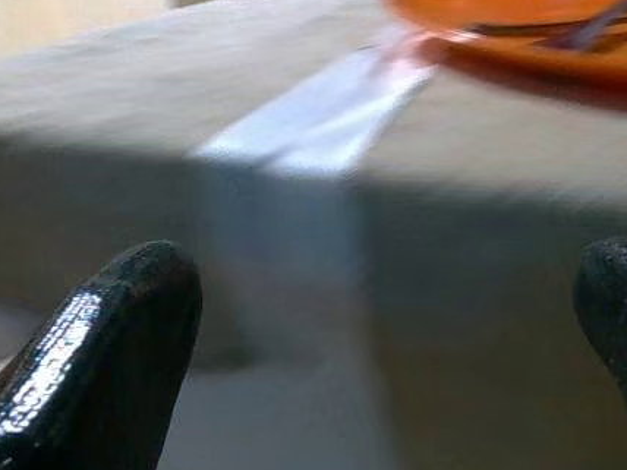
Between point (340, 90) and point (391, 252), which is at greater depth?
point (340, 90)
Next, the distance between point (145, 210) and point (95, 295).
108 mm
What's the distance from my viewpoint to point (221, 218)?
168 mm
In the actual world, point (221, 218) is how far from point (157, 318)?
88 mm
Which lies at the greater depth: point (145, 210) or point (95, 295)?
point (145, 210)
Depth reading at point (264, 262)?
171 mm
